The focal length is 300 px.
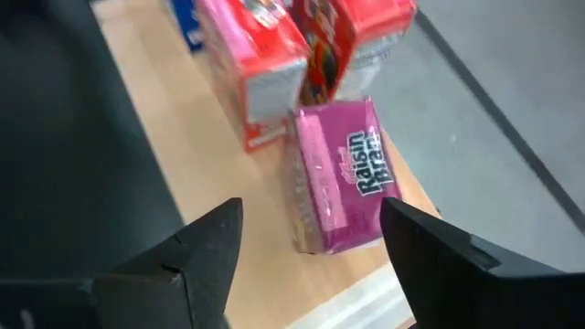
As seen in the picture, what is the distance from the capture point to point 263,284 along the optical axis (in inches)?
9.38

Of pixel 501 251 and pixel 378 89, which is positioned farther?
pixel 378 89

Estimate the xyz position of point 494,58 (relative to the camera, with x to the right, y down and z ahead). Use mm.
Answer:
(950, -510, 1404)

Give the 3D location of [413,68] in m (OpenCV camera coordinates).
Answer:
(0.545, -0.445, 1.358)

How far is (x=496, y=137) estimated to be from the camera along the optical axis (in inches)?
49.97

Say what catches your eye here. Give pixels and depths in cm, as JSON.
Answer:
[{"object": "pink Raisin Bran box", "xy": [343, 178], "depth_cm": 14.0}]

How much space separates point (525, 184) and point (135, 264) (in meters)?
1.507

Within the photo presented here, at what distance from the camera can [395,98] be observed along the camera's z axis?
51.46 inches

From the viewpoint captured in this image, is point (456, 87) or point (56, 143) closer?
point (56, 143)

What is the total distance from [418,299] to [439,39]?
1.615 m

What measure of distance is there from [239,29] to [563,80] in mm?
1813

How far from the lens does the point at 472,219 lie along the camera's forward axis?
1153mm

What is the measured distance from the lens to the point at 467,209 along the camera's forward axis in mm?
1164

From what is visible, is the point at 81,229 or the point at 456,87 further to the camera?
the point at 456,87

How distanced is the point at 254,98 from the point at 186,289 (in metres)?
0.135

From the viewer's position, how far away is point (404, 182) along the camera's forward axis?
0.273 metres

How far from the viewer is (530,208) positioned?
1.179 m

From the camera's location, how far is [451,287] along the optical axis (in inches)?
2.72
